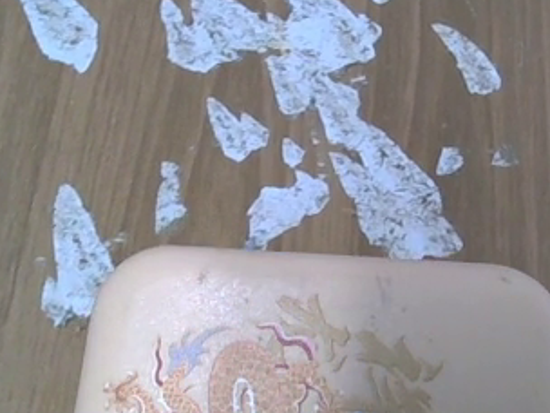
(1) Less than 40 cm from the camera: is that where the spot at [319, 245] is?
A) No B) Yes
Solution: B
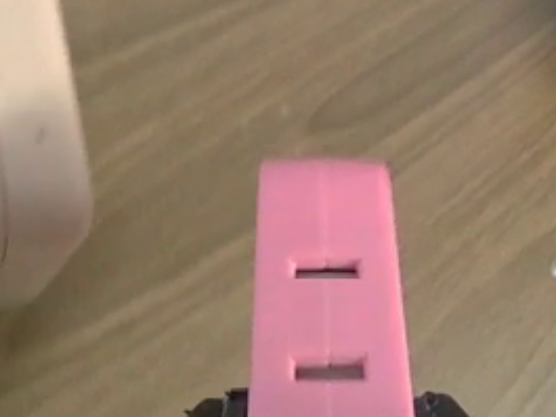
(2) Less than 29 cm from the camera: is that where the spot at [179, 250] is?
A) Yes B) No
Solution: A
